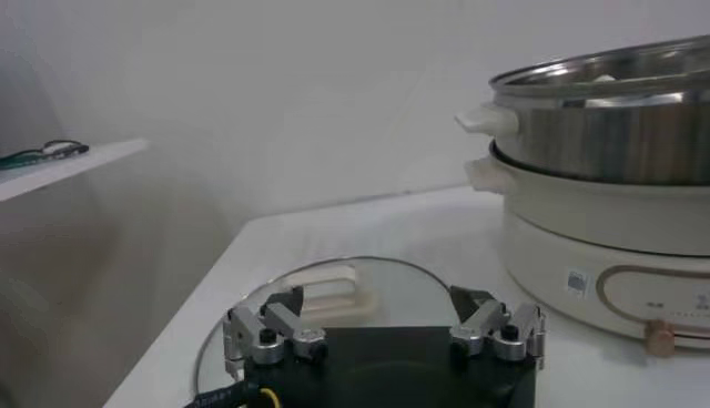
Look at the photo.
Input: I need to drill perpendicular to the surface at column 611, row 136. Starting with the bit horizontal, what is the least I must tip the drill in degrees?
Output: roughly 2°
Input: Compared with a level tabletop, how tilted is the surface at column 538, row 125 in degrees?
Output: roughly 86°
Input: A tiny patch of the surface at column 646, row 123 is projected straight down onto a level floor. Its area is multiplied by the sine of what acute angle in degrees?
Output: roughly 3°
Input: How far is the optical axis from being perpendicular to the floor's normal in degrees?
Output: roughly 21°
